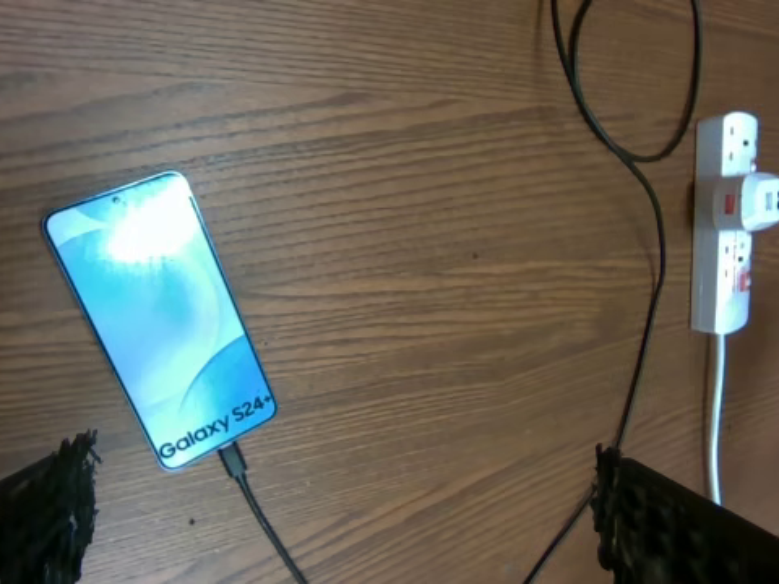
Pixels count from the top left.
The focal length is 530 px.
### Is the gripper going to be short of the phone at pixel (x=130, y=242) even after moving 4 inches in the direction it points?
yes

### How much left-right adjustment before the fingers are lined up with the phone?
left by 4.6 inches

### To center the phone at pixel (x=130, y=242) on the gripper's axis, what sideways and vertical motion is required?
left by 4.6 inches, down by 1.0 inches

